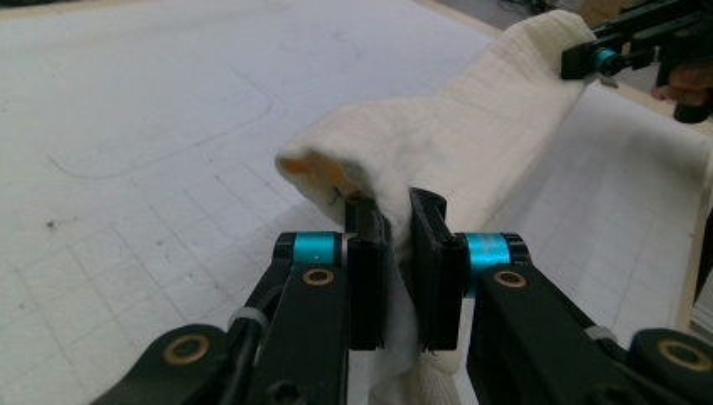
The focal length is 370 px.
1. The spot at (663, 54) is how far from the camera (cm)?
about 24.3 cm
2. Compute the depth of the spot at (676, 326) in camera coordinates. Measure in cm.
about 19.9 cm
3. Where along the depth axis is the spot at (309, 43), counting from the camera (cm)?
about 36.7 cm
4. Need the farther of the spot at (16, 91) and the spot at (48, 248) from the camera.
the spot at (16, 91)
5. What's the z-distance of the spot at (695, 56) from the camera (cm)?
about 23.9 cm
